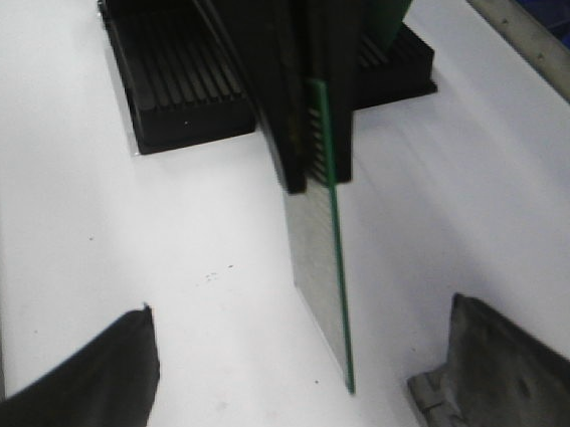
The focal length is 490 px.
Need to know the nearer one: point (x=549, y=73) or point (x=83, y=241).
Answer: Point (x=83, y=241)
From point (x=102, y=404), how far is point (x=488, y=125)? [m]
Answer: 0.417 m
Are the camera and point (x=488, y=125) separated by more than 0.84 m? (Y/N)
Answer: N
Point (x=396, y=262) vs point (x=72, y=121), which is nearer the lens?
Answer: Point (x=396, y=262)
